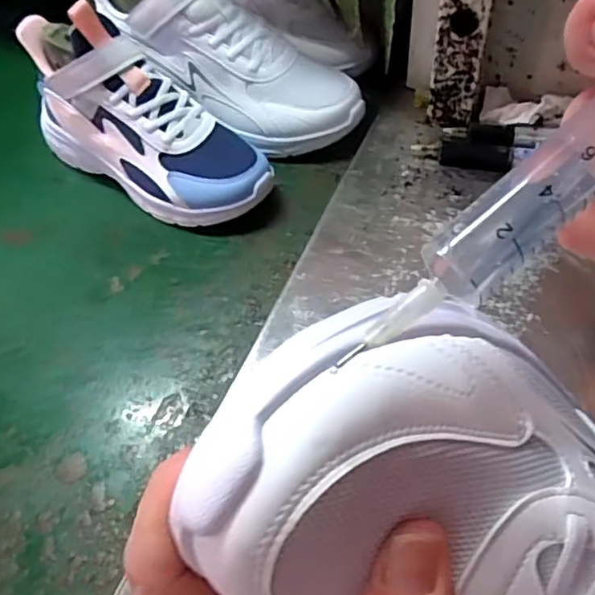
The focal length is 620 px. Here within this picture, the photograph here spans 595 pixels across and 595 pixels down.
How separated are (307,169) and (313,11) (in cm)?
18.0

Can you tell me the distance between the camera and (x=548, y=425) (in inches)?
6.88

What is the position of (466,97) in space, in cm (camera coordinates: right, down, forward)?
(14.7, -17.2, 53.5)

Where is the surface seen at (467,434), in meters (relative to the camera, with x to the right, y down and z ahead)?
(0.043, 0.035, 0.151)

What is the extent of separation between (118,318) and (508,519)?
1.281ft

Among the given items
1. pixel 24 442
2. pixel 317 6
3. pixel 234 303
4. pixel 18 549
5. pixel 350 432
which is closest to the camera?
pixel 350 432

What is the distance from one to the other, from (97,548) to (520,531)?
11.96 inches

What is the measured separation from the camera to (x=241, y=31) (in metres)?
0.569

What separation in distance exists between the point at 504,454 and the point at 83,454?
338 millimetres

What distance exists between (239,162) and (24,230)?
0.667 feet

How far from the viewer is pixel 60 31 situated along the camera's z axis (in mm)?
535

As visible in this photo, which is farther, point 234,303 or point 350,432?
point 234,303

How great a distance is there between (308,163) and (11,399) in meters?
0.322

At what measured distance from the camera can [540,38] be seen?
0.509 m

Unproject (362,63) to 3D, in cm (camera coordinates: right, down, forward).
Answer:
(6.7, -23.6, 63.4)

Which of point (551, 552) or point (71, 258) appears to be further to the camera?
point (71, 258)

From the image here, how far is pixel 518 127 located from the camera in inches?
20.78

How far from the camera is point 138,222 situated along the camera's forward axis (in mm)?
558

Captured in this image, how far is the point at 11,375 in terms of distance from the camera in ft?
1.534

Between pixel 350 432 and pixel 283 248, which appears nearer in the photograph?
pixel 350 432

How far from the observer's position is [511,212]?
0.388 feet

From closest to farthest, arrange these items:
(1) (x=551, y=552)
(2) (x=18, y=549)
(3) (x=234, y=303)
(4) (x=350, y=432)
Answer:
(4) (x=350, y=432) → (1) (x=551, y=552) → (2) (x=18, y=549) → (3) (x=234, y=303)

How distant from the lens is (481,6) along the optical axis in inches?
18.51
